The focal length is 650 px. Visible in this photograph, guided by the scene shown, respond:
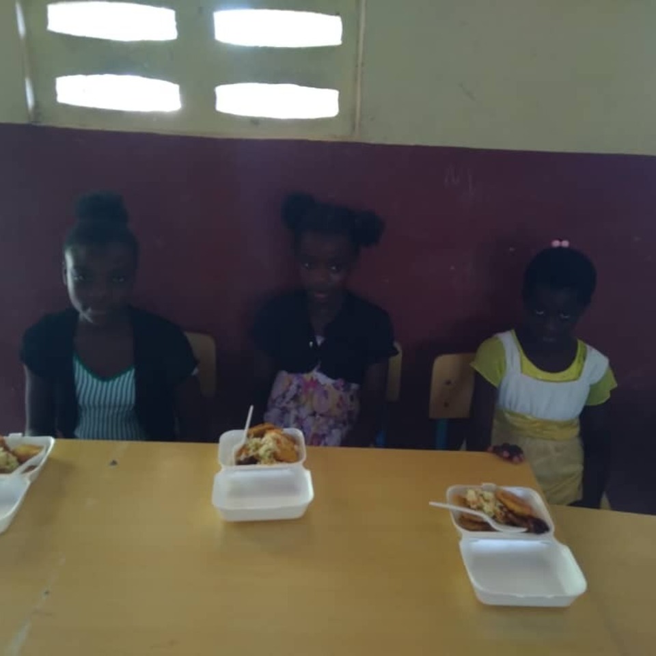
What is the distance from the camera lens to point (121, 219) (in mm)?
1514

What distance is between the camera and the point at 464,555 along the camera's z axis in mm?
944

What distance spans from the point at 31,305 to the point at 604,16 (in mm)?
1559

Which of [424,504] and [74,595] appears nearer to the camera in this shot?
[74,595]

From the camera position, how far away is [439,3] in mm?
1459

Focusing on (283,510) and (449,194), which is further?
(449,194)

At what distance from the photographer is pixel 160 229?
1.65 meters

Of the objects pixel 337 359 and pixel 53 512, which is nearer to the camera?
pixel 53 512

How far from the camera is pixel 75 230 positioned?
1.45 meters

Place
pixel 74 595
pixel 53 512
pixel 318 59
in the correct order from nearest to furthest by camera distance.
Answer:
pixel 74 595, pixel 53 512, pixel 318 59

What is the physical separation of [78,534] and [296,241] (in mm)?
834

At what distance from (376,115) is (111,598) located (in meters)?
1.17

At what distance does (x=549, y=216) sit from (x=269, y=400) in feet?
2.78

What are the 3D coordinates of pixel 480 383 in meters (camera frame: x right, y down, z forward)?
(0.37, 0.13, 1.57)

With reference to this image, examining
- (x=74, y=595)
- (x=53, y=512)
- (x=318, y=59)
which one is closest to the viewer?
(x=74, y=595)

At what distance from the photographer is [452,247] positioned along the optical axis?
1667 millimetres

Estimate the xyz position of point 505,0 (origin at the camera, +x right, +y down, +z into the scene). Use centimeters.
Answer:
(40, -73, 146)

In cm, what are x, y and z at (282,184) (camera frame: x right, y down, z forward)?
(-11, -35, 160)

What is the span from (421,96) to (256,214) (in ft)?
1.60

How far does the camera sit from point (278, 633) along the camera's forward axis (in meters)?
0.82

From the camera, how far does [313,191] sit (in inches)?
63.2

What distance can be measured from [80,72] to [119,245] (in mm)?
425

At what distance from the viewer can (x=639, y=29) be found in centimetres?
149
